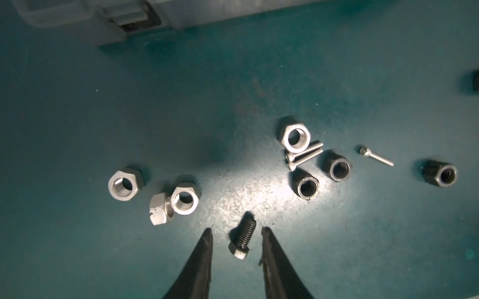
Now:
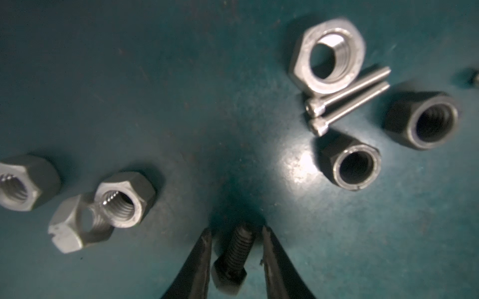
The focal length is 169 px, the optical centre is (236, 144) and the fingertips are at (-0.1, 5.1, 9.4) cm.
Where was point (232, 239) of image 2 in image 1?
[243, 225]
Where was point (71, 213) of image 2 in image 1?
[162, 202]
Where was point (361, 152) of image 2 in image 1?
[310, 181]
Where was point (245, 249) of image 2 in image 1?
[250, 231]
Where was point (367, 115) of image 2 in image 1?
[314, 162]
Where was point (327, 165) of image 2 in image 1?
[295, 186]
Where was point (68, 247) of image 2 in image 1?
[158, 221]
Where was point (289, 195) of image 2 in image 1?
[276, 201]
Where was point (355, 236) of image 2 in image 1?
[309, 228]
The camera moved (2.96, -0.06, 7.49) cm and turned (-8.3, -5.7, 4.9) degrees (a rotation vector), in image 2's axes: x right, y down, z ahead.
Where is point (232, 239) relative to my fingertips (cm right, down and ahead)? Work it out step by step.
Match in image 1: (243, 225)
Lens distortion: small
With the camera's turn undone = (243, 225) rotated by (8.3, 5.7, -4.9) degrees = (265, 196)
Disparity in y = 196 - 239 = -43 px
Pixels from centre = 196 - 144 = 52 px
Depth = (focal length * move down - pixels from centre * move ahead) / disparity = (169 * (-0.06) - 52 * 7.49) / (-43) = (-10.14 - 389.48) / (-43) = -399.62 / (-43) = 9.3 cm
Right of the camera: about -0.2 cm
Down from the camera: about 4.9 cm
Offset = (right, down, depth) - fingertips = (-0.2, 4.9, 9.3) - (-0.1, 5.1, 9.4) = (-0.1, -0.2, -0.1) cm
Would the fingertips close on that exact spot? yes
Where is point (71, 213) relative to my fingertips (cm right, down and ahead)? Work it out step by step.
Match in image 1: (162, 202)
Lens distortion: small
With the camera's turn undone = (162, 202) rotated by (8.3, 5.7, -4.9) degrees = (187, 179)
Disparity in x = 187 - 71 = 116 px
Pixels from centre = 187 - 236 = -49 px
Depth = (focal length * move right - pixels from centre * move ahead) / disparity = (169 * 2.96 - (-49) * 7.49) / 116 = (500.24 - (-367.01)) / 116 = 867.25 / 116 = 7.5 cm
Right of the camera: about -7.3 cm
Down from the camera: about 2.9 cm
Offset = (right, down, depth) - fingertips = (-7.3, 2.9, 7.5) - (-0.1, 5.1, 9.4) = (-7.2, -2.2, -1.9) cm
Would the fingertips close on that exact spot? no
